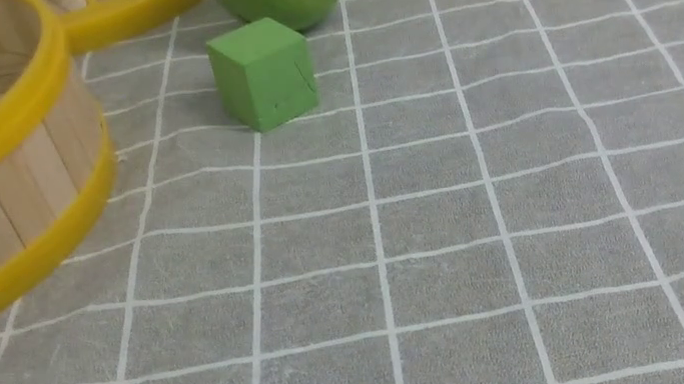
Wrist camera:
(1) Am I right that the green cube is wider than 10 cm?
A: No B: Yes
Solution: A
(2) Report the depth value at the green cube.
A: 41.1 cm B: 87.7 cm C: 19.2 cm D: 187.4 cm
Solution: A
